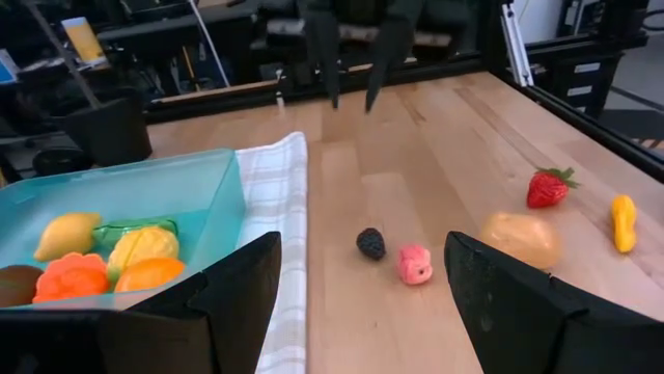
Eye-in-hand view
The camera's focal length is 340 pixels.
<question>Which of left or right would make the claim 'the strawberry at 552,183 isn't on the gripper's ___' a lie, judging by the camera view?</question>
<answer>Right.</answer>
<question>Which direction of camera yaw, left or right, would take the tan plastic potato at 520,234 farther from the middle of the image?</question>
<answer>Left.</answer>
